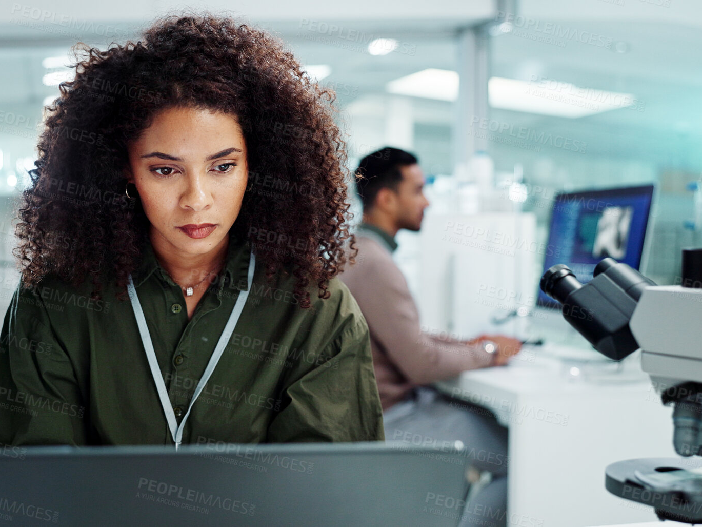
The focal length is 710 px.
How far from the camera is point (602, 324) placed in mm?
981

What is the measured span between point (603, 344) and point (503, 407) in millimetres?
1172

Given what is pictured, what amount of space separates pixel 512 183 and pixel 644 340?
1.95m

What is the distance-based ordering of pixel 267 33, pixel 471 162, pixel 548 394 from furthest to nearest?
pixel 471 162 → pixel 548 394 → pixel 267 33

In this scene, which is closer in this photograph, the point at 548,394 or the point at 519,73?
the point at 548,394

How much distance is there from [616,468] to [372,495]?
22.2 inches

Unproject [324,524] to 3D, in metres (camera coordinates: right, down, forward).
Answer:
(-0.02, 0.22, 0.61)

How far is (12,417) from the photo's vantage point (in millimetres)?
1090

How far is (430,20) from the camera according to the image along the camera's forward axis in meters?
3.03

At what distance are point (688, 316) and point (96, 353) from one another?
85 cm

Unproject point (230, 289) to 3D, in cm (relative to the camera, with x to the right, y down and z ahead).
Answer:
(-20, 4, 120)

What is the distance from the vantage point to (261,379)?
3.81ft

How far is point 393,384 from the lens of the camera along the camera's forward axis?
8.01 ft

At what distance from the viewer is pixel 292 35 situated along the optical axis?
9.98 ft

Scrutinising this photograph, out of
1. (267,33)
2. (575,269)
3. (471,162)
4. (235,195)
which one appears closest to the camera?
(235,195)

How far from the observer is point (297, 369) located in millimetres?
1185

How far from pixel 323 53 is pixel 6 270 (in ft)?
5.45

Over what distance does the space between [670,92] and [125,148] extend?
6.89 feet

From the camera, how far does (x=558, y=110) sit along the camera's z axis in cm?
309

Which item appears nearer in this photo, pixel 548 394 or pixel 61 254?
pixel 61 254

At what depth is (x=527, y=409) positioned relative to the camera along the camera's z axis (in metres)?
2.04

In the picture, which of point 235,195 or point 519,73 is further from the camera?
point 519,73

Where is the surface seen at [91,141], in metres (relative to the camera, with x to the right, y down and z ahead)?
(-0.44, -0.21, 1.19)
